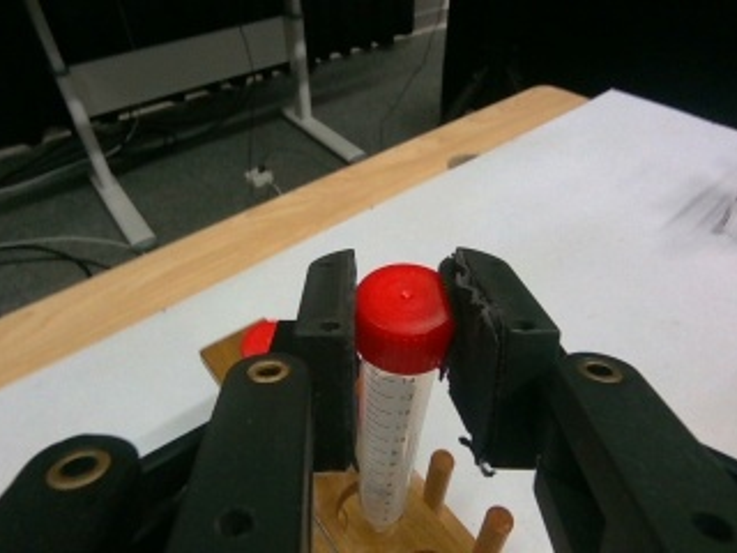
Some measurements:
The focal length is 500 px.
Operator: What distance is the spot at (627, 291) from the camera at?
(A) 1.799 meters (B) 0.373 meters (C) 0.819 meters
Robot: (B)
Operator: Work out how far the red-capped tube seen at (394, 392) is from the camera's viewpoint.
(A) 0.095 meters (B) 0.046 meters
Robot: (A)
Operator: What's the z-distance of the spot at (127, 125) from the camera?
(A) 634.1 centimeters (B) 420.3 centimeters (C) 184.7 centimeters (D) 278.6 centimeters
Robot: (C)
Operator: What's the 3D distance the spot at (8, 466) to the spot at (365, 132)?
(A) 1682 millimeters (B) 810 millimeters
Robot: (A)
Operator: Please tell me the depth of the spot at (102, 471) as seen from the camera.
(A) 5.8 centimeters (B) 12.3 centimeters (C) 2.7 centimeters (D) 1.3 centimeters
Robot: (A)
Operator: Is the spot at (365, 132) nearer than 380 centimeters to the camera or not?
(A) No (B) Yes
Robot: (B)
